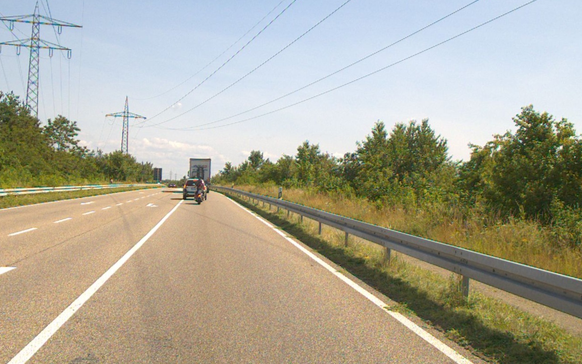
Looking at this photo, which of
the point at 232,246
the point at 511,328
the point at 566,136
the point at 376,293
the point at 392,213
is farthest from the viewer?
the point at 392,213

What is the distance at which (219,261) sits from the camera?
14432 millimetres

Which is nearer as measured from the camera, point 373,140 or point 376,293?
point 376,293

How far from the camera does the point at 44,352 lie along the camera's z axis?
6.40m

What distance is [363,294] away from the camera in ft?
34.4

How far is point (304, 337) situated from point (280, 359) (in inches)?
38.1

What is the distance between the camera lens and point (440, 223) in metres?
22.3

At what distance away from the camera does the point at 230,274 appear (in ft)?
40.5

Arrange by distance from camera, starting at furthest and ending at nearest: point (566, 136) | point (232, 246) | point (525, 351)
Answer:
point (566, 136) > point (232, 246) > point (525, 351)

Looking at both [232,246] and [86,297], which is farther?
[232,246]

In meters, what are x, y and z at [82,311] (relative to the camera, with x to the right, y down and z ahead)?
(-2.38, 1.41, 8.59)

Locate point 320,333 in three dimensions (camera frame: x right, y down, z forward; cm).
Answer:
(29, 146, 774)

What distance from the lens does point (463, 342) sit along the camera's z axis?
751 centimetres

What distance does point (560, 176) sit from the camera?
23021mm

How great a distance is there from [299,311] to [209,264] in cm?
492

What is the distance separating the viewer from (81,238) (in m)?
18.8

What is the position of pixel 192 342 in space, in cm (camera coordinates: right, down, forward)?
(-93, 143, 712)

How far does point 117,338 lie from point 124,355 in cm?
73

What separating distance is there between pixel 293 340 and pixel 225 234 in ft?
45.8

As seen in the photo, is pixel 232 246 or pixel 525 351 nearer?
pixel 525 351

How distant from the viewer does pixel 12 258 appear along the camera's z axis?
13.6 metres

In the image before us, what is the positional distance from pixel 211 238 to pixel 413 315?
11399 mm

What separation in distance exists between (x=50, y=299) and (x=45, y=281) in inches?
67.2
